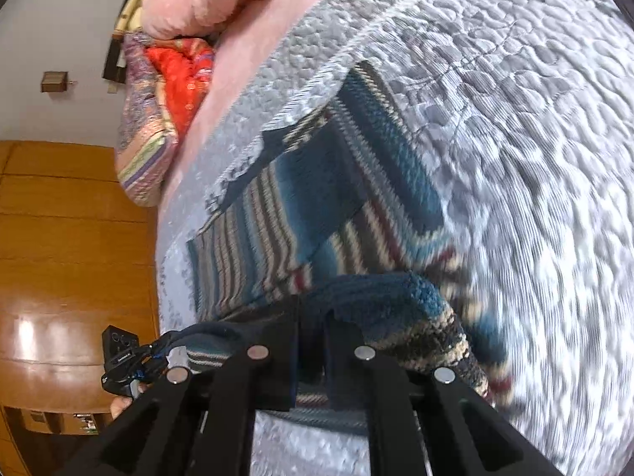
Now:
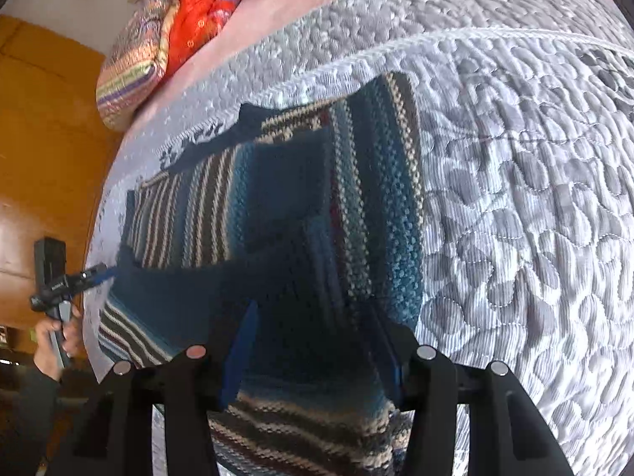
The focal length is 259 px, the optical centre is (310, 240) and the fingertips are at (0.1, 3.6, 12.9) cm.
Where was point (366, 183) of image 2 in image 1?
[372, 140]
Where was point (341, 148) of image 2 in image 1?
[346, 129]
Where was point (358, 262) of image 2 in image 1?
[394, 207]
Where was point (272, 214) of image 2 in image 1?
[320, 195]
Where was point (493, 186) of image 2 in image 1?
[457, 105]
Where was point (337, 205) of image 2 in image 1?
[359, 165]
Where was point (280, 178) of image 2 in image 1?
[315, 168]
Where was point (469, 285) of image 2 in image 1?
[469, 176]
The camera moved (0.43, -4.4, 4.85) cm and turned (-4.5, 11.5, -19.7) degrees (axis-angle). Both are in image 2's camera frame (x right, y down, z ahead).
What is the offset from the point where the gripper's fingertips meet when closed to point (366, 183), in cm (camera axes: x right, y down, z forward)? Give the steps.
Match in image 1: (372, 140)
Lens distortion: too large to triangulate
Depth by eye ≈ 13.1 cm
Right of the camera = (x − centre x) × depth / focal length = (366 − 310) × 13.1 / 259 = 2.8 cm
Down from the camera = (y − centre y) × depth / focal length = (183 − 240) × 13.1 / 259 = -2.9 cm
Offset = (right, down, depth) − fingertips = (2.8, -2.9, 13.1) − (0.1, 3.6, 12.9) = (2.7, -6.5, 0.2) cm
Would the fingertips close on that exact spot? no
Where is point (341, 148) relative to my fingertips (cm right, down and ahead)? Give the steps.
Match in image 1: (346, 129)
Lens distortion: too large to triangulate
Depth by eye ≈ 14.7 cm
Right of the camera ≈ 1.8 cm
Down from the camera ≈ -5.4 cm
Offset = (right, down, depth) − fingertips = (1.8, -5.4, 14.7) − (0.1, 3.6, 12.9) = (1.7, -9.0, 1.8) cm
Would the fingertips close on that exact spot? no
